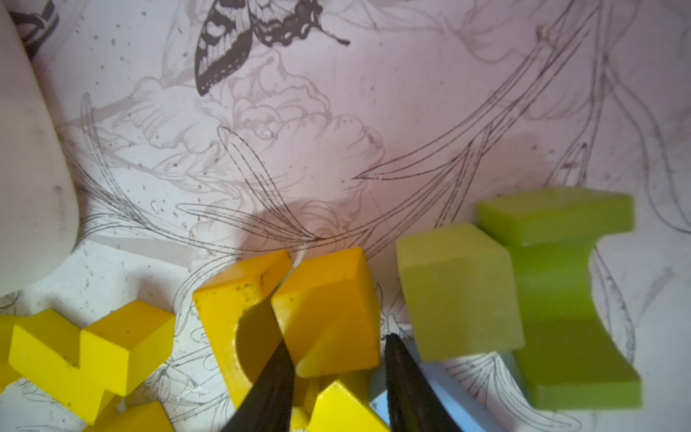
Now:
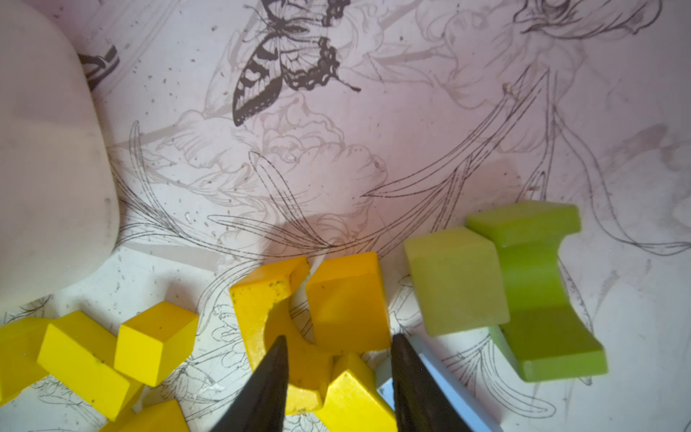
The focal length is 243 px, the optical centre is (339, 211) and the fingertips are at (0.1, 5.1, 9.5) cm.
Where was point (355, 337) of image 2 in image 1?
[337, 353]
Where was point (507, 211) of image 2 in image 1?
[532, 200]
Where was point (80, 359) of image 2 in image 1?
[51, 362]
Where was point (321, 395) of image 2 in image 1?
[306, 411]
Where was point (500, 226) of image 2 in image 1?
[522, 219]
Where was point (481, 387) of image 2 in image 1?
[494, 398]
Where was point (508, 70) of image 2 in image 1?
[544, 6]
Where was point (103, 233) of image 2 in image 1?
[57, 226]
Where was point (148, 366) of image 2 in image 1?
[116, 374]
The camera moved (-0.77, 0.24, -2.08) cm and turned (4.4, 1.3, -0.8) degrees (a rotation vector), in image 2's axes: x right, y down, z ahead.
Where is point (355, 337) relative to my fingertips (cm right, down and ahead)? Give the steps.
Same point in image 1: (337, 353)
Lens distortion: small
Corrected for the turn = (337, 353) rotated by (-4.4, -1.3, 0.8) degrees = (329, 379)
Parallax in y = 379 - 337 = 42 px
Pixels from centre = 379 - 211 = 168 px
Depth = (focal length · move down - pixels from centre · move ahead) / parallax = (243 · 0.24 - 168 · (-2.08)) / 42 = (58.32 - (-349.44)) / 42 = 407.76 / 42 = 9.7 cm
Right of the camera ≈ 0.7 cm
Down from the camera ≈ 4.7 cm
Offset = (right, down, depth) - fingertips = (0.7, 4.7, 9.7) - (0.1, 5.1, 9.5) = (0.6, -0.4, 0.2) cm
Would closing now pinch that exact spot? yes
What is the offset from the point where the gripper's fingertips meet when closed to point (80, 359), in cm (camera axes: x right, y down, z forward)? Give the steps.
Same point in image 1: (51, 362)
Lens distortion: small
Corrected for the turn = (51, 362) rotated by (-4.4, -1.3, 0.8) degrees = (19, 390)
Parallax in x = 19 - 80 = -61 px
Pixels from centre = 19 - 339 = -320 px
Depth = (focal length · move right - pixels from centre · move ahead) / parallax = (243 · (-0.77) - (-320) · (-2.08)) / (-61) = (-187.11 - 665.6) / (-61) = -852.71 / (-61) = 14.0 cm
Right of the camera ≈ -14.9 cm
Down from the camera ≈ 8.0 cm
Offset = (right, down, depth) - fingertips = (-14.9, 8.0, 14.0) - (0.1, 5.1, 9.5) = (-15.0, 2.9, 4.5) cm
Would closing now pinch that exact spot? no
